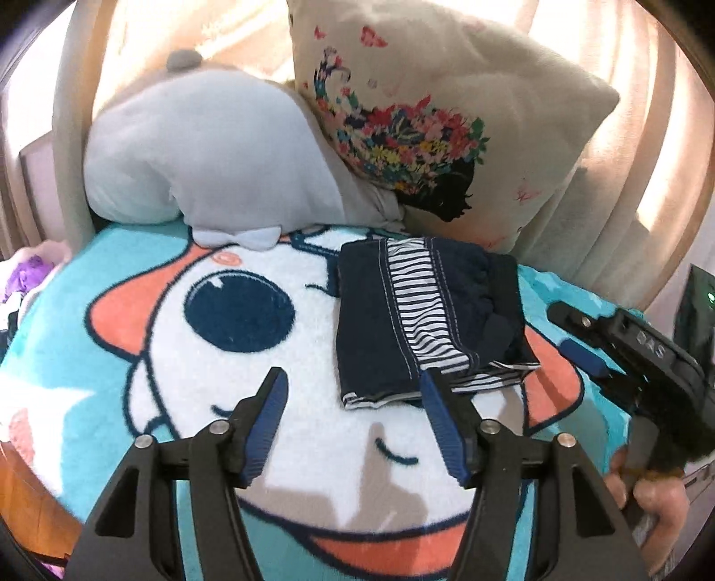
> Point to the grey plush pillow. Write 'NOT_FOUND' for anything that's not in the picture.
x=201, y=151
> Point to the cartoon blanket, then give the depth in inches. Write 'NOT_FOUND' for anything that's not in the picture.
x=178, y=366, 6.5 inches
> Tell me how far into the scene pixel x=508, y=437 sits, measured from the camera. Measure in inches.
2.6
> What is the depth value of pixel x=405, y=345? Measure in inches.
7.2
